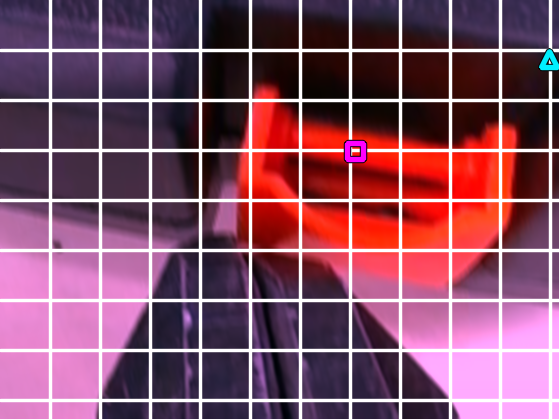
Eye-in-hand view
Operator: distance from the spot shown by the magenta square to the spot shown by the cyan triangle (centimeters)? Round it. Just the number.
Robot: 2
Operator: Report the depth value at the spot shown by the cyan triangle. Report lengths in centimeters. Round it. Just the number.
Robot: 7
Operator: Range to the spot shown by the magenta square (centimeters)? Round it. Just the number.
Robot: 8
